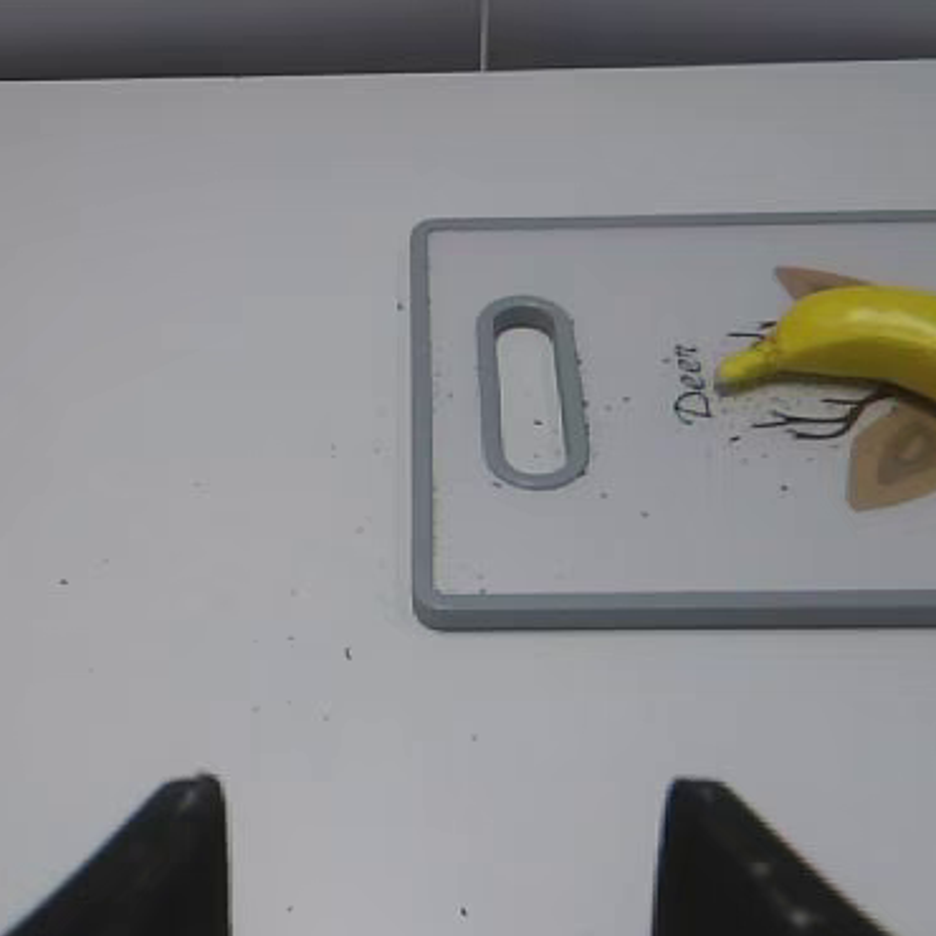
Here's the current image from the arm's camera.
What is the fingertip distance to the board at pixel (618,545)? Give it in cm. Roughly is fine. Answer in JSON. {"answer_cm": 33}
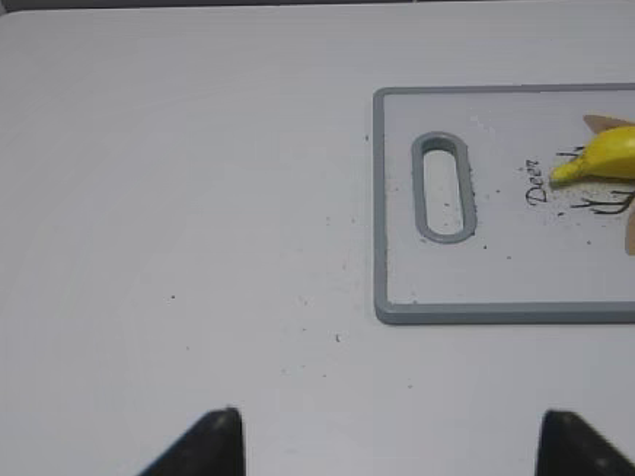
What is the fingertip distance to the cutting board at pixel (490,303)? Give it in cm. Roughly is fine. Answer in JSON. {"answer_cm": 31}
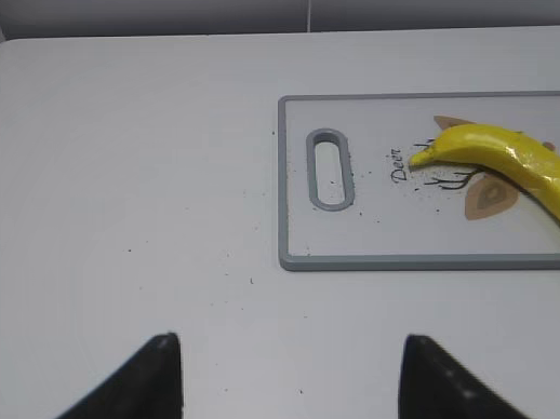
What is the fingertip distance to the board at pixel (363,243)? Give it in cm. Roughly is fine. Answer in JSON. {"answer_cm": 32}
